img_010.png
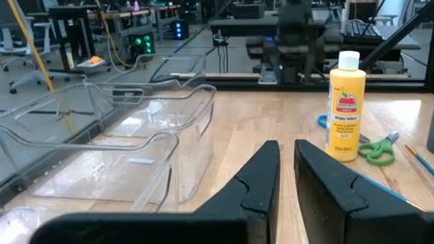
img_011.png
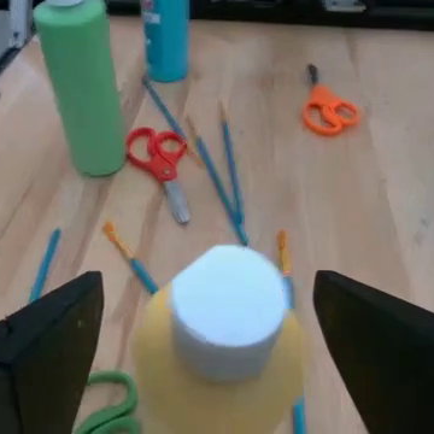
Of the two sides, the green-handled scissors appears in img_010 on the right.
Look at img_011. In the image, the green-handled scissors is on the left.
